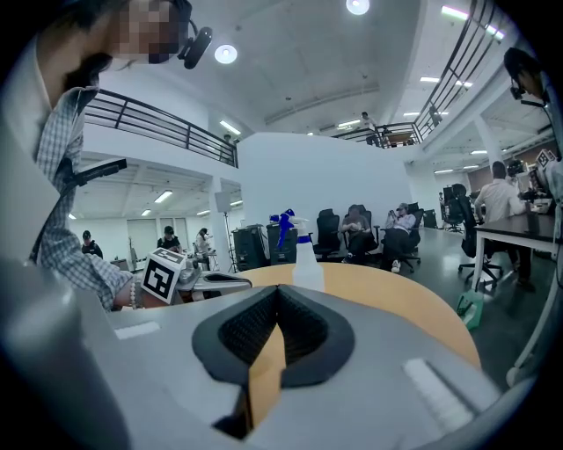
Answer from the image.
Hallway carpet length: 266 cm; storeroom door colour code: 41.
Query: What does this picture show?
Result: A gripper points toward a spray bottle on a round wooden table, in a large white room where several people are sitting or standing.
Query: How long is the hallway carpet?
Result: 266 cm
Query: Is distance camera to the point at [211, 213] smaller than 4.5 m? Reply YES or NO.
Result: YES.
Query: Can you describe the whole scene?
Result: A dark-padded gripper is in front of a round wooden table with a white and blue spray bottle on it. Around it is a bright, open room with office chairs, desks and several people, including someone in a checked shirt close by on the left. A railed upper level runs above, and lights are set in the white ceiling.
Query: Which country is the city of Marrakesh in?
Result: Marrakesh is in Morocco.
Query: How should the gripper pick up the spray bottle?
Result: Grip it upright around its body, avoiding the trigger.
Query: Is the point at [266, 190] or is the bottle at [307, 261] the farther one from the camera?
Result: The point at [266, 190].
